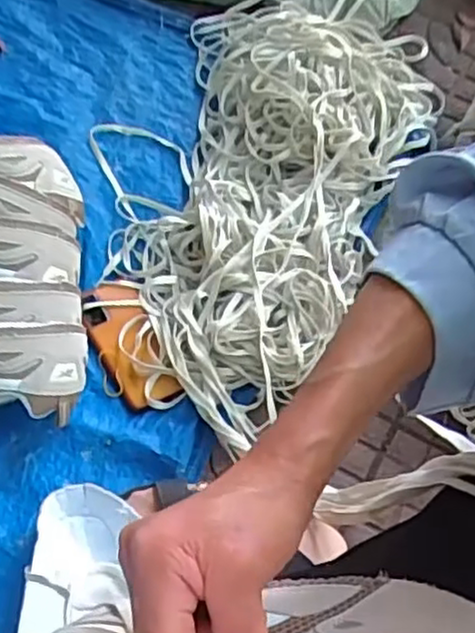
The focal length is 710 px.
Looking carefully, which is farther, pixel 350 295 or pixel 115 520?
pixel 350 295

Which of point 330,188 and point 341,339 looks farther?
point 330,188

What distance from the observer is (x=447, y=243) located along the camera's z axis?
0.344 metres

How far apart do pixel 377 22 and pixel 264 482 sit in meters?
0.976

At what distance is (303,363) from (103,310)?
23.5 cm

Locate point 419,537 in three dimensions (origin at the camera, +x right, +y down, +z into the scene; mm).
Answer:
(109, 133, 417)

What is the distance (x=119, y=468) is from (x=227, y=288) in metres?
0.234

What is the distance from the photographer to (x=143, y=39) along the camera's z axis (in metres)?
1.055

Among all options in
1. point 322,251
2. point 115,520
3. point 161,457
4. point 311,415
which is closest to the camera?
point 311,415

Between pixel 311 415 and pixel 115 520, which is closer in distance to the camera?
pixel 311 415

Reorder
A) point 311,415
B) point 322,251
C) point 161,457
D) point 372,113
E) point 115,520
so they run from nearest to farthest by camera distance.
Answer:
point 311,415 < point 115,520 < point 161,457 < point 322,251 < point 372,113

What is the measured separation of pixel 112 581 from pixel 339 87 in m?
0.644

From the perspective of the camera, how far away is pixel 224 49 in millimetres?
1023

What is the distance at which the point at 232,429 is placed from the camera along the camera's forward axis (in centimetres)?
72.4

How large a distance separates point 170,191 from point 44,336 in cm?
33.0

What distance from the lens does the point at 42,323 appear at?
670mm

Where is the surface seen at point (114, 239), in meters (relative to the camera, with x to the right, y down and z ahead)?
(-0.152, -0.090, 0.877)

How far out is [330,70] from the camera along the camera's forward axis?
36.37 inches

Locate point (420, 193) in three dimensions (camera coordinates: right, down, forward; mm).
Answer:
(89, -58, 371)

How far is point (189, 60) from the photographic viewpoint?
1057 mm

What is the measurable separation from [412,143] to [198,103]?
281 millimetres

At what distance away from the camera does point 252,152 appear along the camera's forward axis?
915mm

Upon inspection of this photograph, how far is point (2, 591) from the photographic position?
0.637 meters
